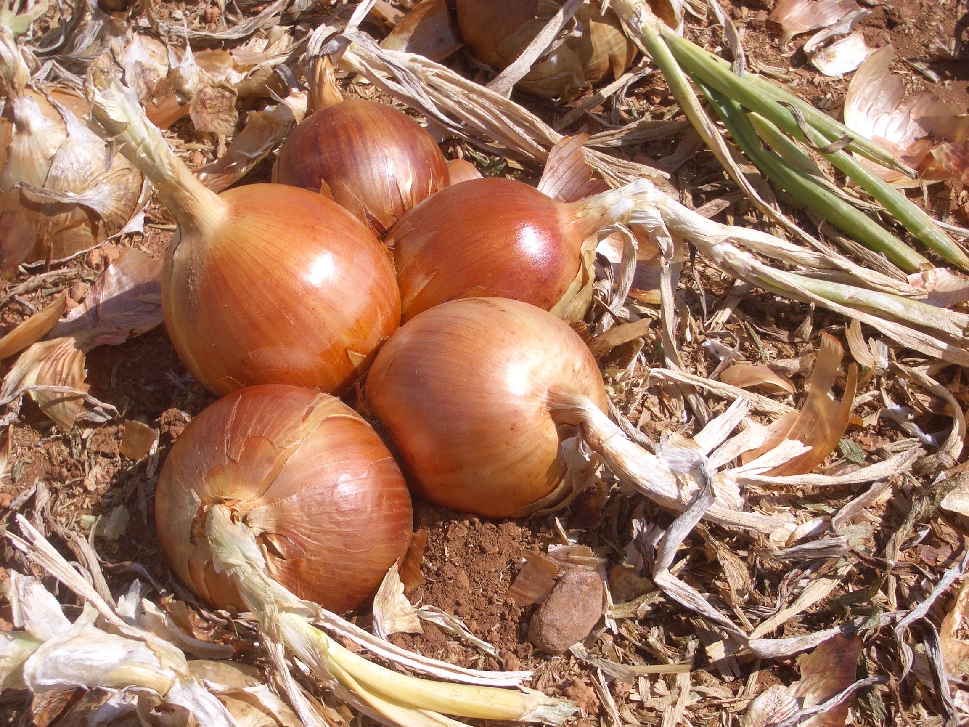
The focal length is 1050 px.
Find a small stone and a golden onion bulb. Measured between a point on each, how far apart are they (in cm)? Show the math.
Small stone: pixel (568, 611), depth ≈ 32.1 cm
Golden onion bulb: pixel (259, 271), depth ≈ 31.4 cm
Difference in the image plane ≈ 14.0 cm
Depth difference = 32.1 - 31.4 = 0.7 cm
Straight-line distance = √(difference in the image plane² + depth difference²) = √(14.0² + 0.7²) = 14.0 cm
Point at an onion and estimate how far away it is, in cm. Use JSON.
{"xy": [515, 415], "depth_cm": 31.3}
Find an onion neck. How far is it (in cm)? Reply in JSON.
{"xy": [644, 463], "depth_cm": 32.5}
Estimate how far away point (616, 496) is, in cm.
35.8
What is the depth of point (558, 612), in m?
0.32
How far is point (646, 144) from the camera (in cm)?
47.6
